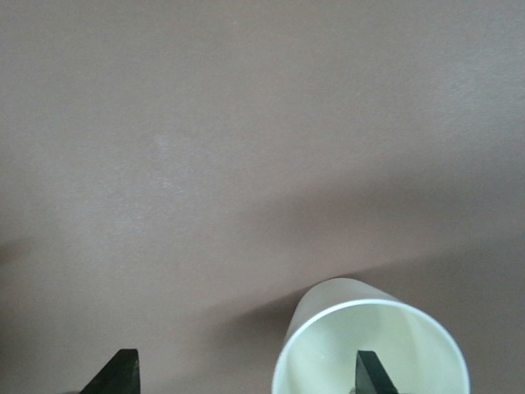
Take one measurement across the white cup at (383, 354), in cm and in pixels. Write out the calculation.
True span: about 7.2 cm
Endpoints: (272, 382), (452, 338)
Apparent span = sqrt((452 - 272)^2 + (382 - 338)^2) = 185 px
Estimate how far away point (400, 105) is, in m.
0.212
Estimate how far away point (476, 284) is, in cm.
22.0
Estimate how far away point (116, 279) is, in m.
0.229
